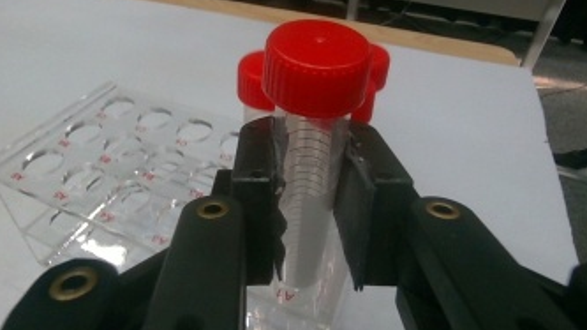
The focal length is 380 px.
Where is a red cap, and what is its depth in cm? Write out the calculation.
Position in the image: (316, 76)
Opposite edges: (264, 64), (366, 73)
Span in the image = sqrt((366 - 264)^2 + (73 - 64)^2) = 102 px
Physical span: about 1.9 cm
Depth = focal length * physical span / span in the image = 380 * 1.9 / 102 = 7.1 cm
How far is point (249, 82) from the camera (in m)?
0.095
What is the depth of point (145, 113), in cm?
19.9
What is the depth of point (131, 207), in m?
0.151
